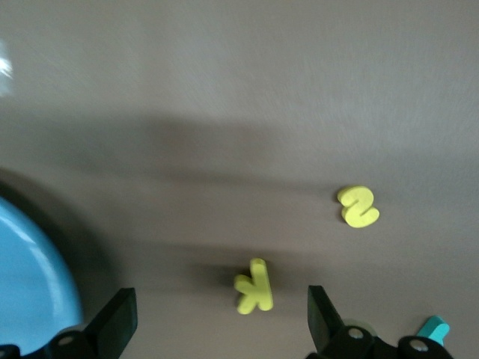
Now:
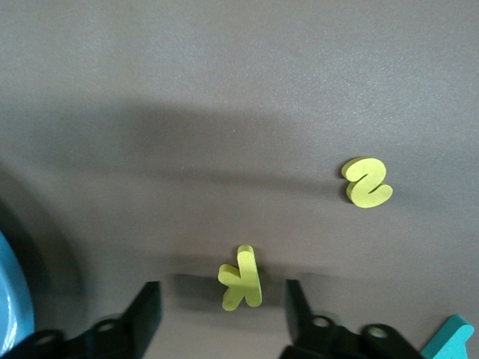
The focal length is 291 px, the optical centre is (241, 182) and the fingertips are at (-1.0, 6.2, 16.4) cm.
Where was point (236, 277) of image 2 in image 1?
[250, 285]
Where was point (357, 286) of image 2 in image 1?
[352, 291]
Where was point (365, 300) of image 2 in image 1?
[359, 303]
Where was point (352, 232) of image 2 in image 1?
[346, 247]
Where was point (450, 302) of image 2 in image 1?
[429, 305]
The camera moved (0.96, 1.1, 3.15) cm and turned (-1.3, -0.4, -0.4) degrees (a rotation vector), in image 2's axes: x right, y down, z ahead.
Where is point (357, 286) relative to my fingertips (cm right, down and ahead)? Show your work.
Same point in image 1: (352, 291)
Lens distortion: small
Without the rotation = (352, 291) rotated by (1.3, 0.4, 0.4) degrees = (353, 285)
Parallax in x = 353 − 357 = -4 px, too small to triangulate
Depth ≈ 16.0 cm
Right of the camera = (x − centre x) × depth / focal length = (357 − 241) × 16.0 / 291 = 6.4 cm
Down from the camera = (y − centre y) × depth / focal length = (286 − 182) × 16.0 / 291 = 5.7 cm
Offset = (right, down, depth) − fingertips = (6.4, 5.7, 16.0) − (-1.0, 6.2, 16.4) = (7.4, -0.5, -0.4) cm
Between the fingers? no
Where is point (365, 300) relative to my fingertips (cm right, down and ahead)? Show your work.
Same point in image 1: (359, 303)
Lens distortion: small
Without the rotation = (359, 303) rotated by (1.3, 0.4, 0.4) degrees = (359, 296)
Parallax in x = 359 − 365 = -6 px, too small to triangulate
Depth ≈ 16.2 cm
Right of the camera = (x − centre x) × depth / focal length = (365 − 241) × 16.2 / 291 = 6.9 cm
Down from the camera = (y − centre y) × depth / focal length = (300 − 182) × 16.2 / 291 = 6.6 cm
Offset = (right, down, depth) − fingertips = (6.9, 6.6, 16.2) − (-1.0, 6.2, 16.4) = (7.9, 0.4, -0.2) cm
Between the fingers? no
